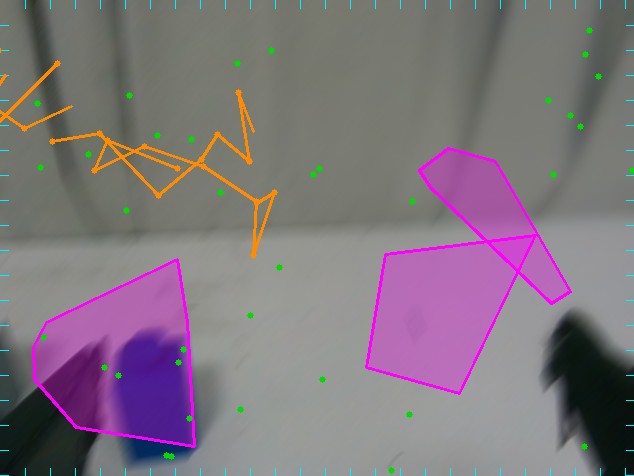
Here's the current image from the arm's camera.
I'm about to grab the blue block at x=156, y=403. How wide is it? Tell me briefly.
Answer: Measured across, the blue block at x=156, y=403 comes to 4.8 cm.
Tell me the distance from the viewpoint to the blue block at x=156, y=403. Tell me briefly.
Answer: Along the camera's viewing axis, the blue block at x=156, y=403 is 34.7 cm out.
